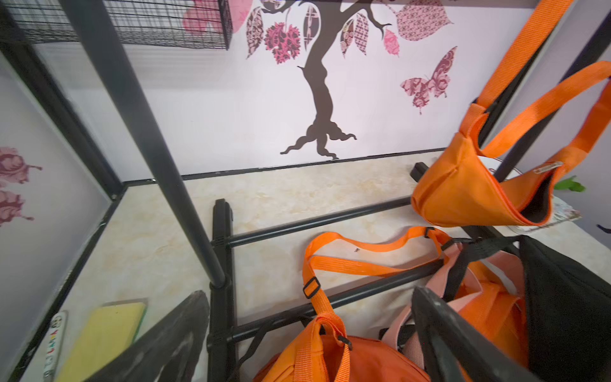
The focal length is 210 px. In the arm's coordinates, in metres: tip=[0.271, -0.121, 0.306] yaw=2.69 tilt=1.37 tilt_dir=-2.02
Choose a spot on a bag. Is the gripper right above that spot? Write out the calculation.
Bag: at (332, 356)
Where the gripper would land: below the picture
Error right in the picture ~ 0.034 m
Error up in the picture ~ 0.036 m
Picture right, in the arm's axes = (cos(yaw), sin(yaw)) = (cos(2.69), sin(2.69)) = (-0.900, 0.436)
Picture up, in the arm's axes = (-sin(yaw), cos(yaw)) = (-0.436, -0.900)
Move = error right * picture right + error up * picture up = 0.034 * (-0.900, 0.436) + 0.036 * (-0.436, -0.900) = (-0.046, -0.018) m
Target = tip + move = (0.271, -0.121) + (-0.046, -0.018) = (0.225, -0.139) m
Distance to move = sqrt((-0.046)**2 + (-0.018)**2) = 0.049 m
Lined up (within 0.02 m)? 0.049 >= 0.02, so no
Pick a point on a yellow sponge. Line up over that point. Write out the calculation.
Yellow sponge: at (109, 332)
Where the gripper would land: below the picture
Error right in the picture ~ -0.287 m
Error up in the picture ~ 0.075 m
Picture right, in the arm's axes = (cos(yaw), sin(yaw)) = (cos(2.69), sin(2.69)) = (-0.900, 0.436)
Picture up, in the arm's axes = (-sin(yaw), cos(yaw)) = (-0.436, -0.900)
Move = error right * picture right + error up * picture up = -0.287 * (-0.900, 0.436) + 0.075 * (-0.436, -0.900) = (0.226, -0.193) m
Target = tip + move = (0.271, -0.121) + (0.226, -0.193) = (0.497, -0.314) m
Distance to move = sqrt(0.226**2 + (-0.193)**2) = 0.297 m
Lined up to begin with (within 0.02 m)? 0.297 >= 0.02, so no
